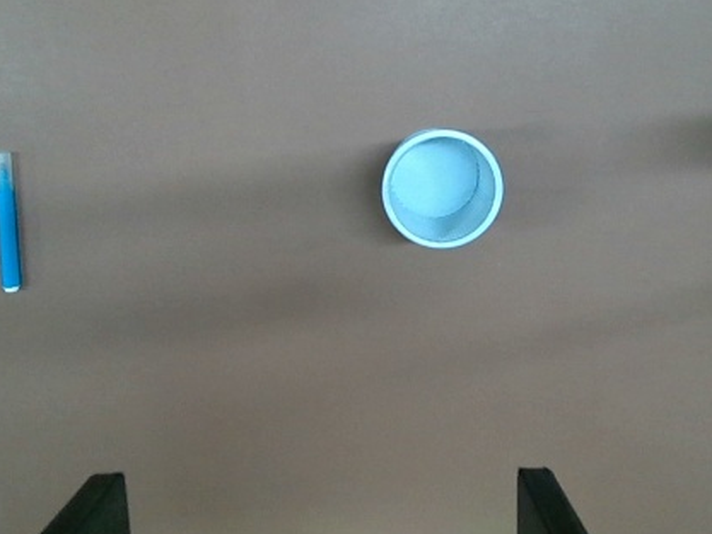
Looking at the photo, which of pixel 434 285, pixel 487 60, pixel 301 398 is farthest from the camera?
pixel 301 398

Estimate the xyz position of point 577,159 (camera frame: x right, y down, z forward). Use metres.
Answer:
(0.196, -0.095, 0.575)

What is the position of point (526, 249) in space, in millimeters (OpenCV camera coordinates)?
(156, -16, 601)

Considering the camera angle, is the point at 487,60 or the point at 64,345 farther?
the point at 64,345

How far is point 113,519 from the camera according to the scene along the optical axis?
14.4cm

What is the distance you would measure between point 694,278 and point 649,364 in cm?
9.1

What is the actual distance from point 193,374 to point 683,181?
49.1cm

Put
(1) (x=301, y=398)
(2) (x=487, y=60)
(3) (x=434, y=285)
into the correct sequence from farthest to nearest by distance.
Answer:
(1) (x=301, y=398) > (3) (x=434, y=285) > (2) (x=487, y=60)

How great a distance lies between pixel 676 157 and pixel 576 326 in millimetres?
177

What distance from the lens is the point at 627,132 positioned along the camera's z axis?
0.566 meters

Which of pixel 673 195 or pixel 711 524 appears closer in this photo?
pixel 673 195

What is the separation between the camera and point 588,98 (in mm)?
560

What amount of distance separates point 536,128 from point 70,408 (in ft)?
1.727

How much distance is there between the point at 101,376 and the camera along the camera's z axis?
0.660 m

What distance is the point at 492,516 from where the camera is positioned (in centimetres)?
68.3

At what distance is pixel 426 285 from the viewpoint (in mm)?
616

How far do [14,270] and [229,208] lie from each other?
0.700 feet

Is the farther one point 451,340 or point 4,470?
point 4,470

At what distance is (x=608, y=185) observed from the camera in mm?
580

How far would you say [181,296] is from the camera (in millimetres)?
631

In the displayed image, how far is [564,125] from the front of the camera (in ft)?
1.863

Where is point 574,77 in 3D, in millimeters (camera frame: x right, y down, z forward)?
(187, -162, 555)

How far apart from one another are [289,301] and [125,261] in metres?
0.158
